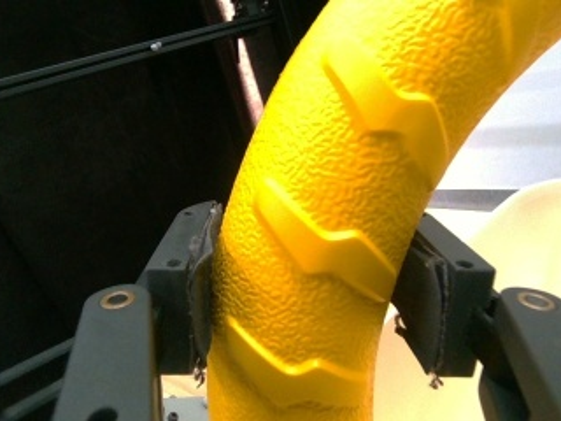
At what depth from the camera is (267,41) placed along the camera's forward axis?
138.8cm

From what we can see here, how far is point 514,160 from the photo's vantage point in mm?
1530

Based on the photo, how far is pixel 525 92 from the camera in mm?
1384

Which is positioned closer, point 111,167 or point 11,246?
point 11,246

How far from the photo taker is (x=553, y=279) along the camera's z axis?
0.786 ft

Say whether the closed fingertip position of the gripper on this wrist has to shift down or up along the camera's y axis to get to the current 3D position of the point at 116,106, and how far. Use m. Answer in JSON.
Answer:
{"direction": "up", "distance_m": 0.295}

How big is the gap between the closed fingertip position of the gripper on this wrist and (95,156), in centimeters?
104.9

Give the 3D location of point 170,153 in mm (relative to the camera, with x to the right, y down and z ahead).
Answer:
(-338, -176, 1163)

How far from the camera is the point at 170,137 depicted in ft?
3.80

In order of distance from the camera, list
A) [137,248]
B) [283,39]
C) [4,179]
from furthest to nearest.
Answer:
1. [283,39]
2. [137,248]
3. [4,179]

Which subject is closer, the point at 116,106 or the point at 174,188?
the point at 116,106

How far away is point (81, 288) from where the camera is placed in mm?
1029

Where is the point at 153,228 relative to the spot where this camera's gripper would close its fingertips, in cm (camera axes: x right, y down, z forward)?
(-39.4, 5.0, 103.9)

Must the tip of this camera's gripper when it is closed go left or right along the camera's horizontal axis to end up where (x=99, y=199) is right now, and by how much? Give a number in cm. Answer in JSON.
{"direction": "left", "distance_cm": 50.8}

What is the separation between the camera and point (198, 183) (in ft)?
4.08

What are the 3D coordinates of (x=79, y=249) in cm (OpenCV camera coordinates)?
(-54.8, 10.8, 101.8)

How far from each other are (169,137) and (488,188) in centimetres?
132.2

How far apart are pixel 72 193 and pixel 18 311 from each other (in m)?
0.32

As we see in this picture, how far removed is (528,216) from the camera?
0.750 feet

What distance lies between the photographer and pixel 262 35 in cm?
136.8

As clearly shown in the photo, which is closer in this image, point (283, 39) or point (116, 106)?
point (116, 106)

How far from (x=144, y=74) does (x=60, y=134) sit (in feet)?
0.95

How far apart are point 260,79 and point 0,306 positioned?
3.476 ft

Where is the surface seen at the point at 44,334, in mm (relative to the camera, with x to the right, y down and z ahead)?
(-620, 325, 974)

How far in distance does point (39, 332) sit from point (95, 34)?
0.80 m

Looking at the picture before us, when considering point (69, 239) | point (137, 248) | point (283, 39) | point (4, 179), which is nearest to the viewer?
point (4, 179)

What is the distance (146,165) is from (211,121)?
271mm
